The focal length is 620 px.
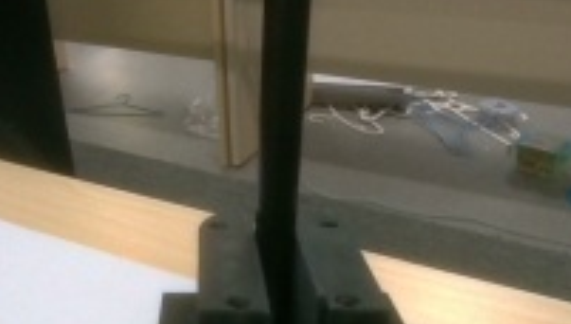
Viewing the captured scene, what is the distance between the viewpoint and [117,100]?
2.280 m

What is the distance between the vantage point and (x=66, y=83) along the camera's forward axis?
2456mm

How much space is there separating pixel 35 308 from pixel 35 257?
0.051 m

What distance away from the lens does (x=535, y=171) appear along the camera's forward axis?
1749 millimetres

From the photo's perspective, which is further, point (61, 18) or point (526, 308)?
point (61, 18)

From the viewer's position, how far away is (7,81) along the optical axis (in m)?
1.148

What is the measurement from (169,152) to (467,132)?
91.6 cm

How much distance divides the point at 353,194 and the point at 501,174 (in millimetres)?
414

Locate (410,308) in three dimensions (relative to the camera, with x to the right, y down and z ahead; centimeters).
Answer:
(6.9, 8.3, 35.2)

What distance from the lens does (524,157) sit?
1.756 metres

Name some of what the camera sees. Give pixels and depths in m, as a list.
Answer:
- slim black pen [285, 92]: 0.088 m

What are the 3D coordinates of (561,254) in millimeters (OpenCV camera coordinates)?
(609, 211, 1445)

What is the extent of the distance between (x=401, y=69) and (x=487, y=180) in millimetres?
458

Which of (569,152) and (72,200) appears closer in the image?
(72,200)

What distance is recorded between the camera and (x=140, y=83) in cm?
243.0

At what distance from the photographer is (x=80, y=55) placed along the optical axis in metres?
2.751

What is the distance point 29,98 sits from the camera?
1.210 metres

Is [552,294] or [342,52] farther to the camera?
[342,52]
